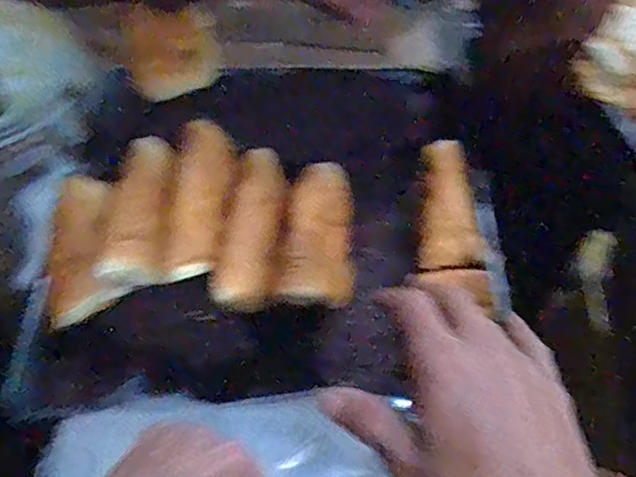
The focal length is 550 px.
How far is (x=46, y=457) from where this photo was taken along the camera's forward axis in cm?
42.9

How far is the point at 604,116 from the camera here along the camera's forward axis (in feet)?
1.913

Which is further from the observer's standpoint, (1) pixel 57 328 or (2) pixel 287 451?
(1) pixel 57 328

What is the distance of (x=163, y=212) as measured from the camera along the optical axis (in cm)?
51.0

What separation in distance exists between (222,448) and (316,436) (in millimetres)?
84

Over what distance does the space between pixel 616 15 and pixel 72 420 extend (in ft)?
2.305

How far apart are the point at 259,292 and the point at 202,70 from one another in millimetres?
351

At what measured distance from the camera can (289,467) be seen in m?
0.409

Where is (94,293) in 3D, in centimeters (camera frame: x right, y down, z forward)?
(-21.1, 5.2, 52.2)

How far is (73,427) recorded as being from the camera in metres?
0.439

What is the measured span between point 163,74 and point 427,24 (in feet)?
1.090

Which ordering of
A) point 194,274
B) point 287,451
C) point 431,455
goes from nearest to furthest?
1. point 431,455
2. point 287,451
3. point 194,274

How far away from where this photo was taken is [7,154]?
52.1 centimetres

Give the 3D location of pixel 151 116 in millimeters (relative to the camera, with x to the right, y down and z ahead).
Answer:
(-206, -150, 684)

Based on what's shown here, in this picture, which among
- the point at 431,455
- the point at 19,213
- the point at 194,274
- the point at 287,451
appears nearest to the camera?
the point at 431,455

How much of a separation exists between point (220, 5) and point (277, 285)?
38.4 centimetres

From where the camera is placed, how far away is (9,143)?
0.514 metres

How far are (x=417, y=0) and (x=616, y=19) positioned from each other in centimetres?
23.0

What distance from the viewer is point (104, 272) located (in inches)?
20.24

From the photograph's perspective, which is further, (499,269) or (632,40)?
(632,40)

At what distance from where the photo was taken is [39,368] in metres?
0.515

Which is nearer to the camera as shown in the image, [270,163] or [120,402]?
[120,402]

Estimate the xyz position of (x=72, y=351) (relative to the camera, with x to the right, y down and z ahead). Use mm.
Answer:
(-235, 108, 531)
